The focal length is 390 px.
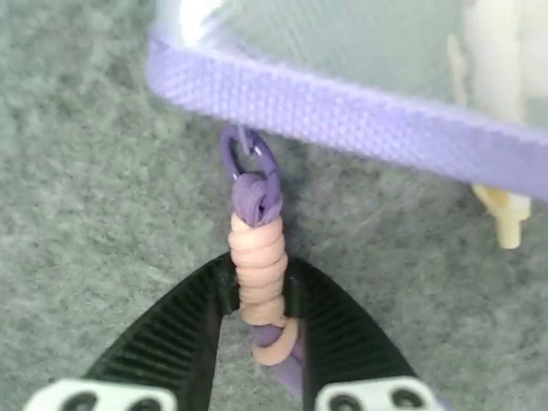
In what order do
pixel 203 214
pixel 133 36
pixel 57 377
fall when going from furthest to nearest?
pixel 57 377 > pixel 203 214 > pixel 133 36

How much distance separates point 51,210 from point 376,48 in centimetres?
10.1

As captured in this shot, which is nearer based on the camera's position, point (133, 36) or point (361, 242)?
point (133, 36)

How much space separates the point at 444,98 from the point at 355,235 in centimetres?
4.5

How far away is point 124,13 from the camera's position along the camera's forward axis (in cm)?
9.2

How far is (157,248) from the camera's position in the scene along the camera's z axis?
0.394 ft

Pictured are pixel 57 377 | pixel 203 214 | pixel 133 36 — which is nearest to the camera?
pixel 133 36

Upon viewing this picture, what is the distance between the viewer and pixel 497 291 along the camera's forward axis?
12.8 cm

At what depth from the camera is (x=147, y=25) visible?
9.3cm

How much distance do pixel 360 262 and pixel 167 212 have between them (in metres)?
0.062

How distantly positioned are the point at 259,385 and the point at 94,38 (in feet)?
0.412

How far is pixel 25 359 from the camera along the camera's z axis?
0.140 m

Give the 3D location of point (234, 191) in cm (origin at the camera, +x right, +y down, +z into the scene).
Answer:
(-1.4, -0.4, 10.7)

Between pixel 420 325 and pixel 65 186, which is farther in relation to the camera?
pixel 420 325

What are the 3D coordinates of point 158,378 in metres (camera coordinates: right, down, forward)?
(-0.026, 0.035, 0.080)

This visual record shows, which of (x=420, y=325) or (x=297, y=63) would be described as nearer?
(x=297, y=63)

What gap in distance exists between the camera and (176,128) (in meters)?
0.104

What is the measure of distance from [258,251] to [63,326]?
0.080 m

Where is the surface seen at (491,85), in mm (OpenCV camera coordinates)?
(52, -31, 98)

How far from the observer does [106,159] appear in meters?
0.107

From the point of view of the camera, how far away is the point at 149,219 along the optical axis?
0.379ft

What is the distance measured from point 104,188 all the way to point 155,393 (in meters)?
0.062

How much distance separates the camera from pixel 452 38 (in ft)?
0.308
